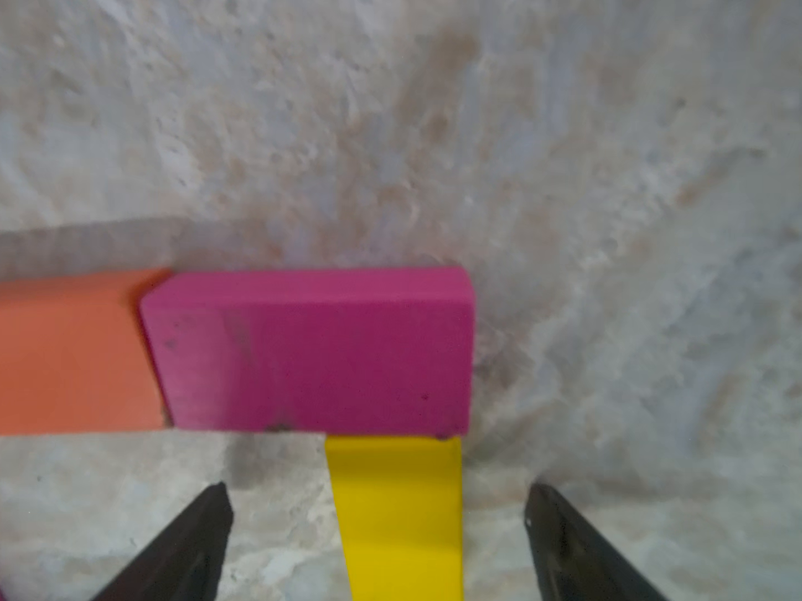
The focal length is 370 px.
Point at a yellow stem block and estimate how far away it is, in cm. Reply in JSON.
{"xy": [399, 526], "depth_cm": 9.3}
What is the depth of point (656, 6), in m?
0.06
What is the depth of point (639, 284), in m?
0.08
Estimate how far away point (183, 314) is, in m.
0.07
